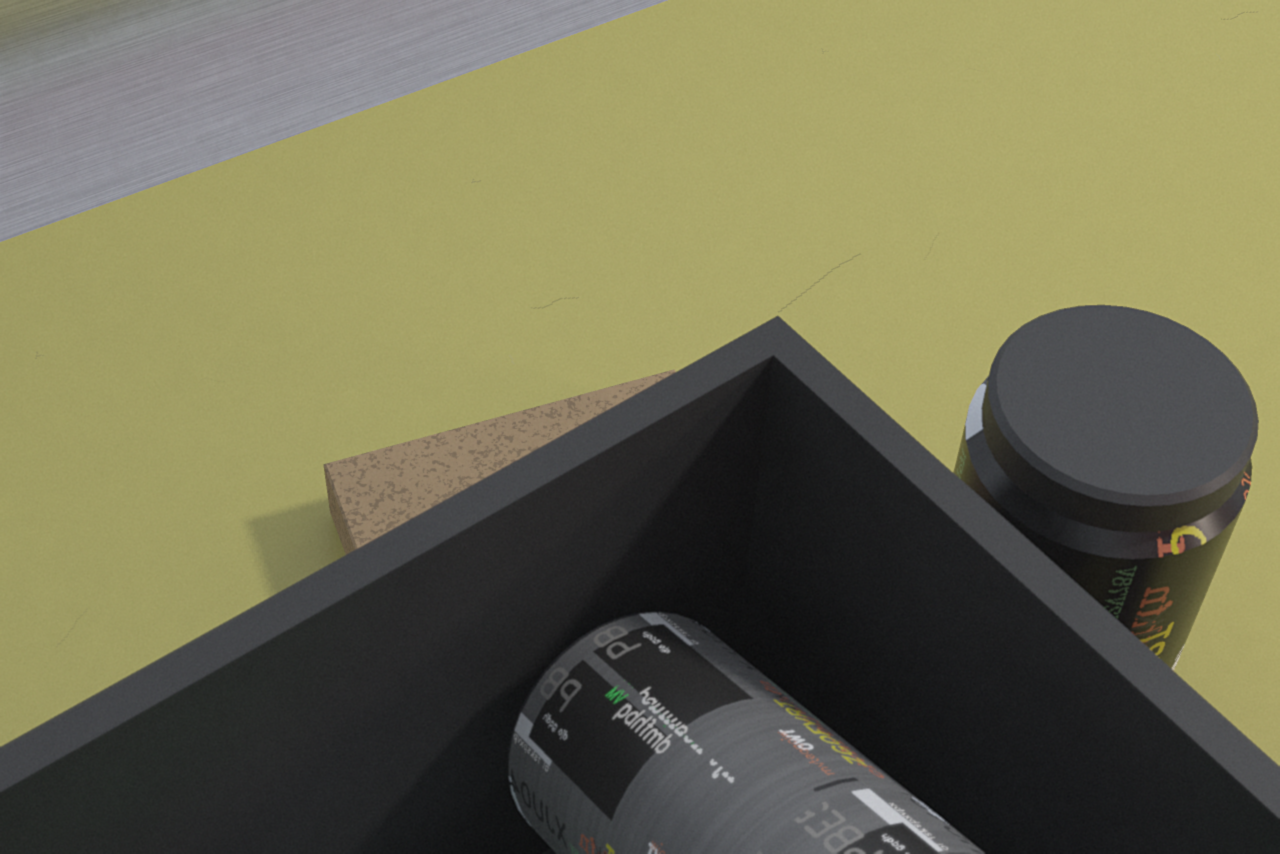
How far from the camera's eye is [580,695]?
0.464 metres

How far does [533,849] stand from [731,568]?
0.105 metres

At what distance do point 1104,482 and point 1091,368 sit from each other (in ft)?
0.129

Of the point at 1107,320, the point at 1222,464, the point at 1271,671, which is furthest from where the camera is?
the point at 1271,671

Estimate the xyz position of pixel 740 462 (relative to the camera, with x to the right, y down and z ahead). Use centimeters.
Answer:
(2.5, 0.9, 49.1)

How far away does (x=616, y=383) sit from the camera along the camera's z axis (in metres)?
0.689

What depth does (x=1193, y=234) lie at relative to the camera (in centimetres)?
74.9

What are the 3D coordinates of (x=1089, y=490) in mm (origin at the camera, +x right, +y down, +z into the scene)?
(114, 16, 496)

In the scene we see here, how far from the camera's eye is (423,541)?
1.402 feet

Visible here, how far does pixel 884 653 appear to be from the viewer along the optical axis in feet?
1.610

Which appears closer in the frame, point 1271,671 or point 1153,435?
point 1153,435

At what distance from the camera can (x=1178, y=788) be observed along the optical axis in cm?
41.3

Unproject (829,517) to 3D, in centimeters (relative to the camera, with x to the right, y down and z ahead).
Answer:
(4.7, 2.2, 48.2)

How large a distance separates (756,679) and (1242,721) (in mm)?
214

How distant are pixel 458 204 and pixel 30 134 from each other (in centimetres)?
18.0

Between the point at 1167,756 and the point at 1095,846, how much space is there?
0.160 feet

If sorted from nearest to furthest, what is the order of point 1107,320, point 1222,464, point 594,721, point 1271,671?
point 594,721, point 1222,464, point 1107,320, point 1271,671

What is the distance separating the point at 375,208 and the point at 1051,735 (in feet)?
1.273

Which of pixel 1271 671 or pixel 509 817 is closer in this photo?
pixel 509 817

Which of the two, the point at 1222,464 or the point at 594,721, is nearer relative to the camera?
the point at 594,721

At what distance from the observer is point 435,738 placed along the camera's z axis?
0.481 metres

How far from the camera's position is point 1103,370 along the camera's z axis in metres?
0.522

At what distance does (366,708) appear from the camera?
0.452 m
